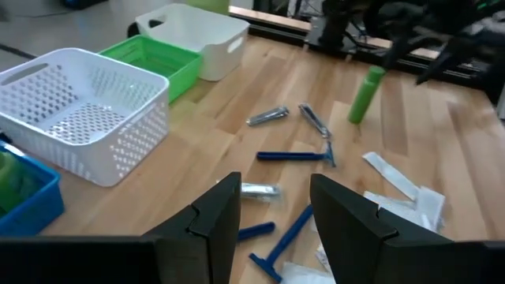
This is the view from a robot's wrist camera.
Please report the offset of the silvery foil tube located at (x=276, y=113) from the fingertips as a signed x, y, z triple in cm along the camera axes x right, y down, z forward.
(2.8, -7.0, 32.4)

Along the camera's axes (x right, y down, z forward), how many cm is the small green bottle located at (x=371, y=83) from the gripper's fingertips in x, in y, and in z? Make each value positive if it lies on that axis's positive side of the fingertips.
(17.4, -11.5, 29.1)

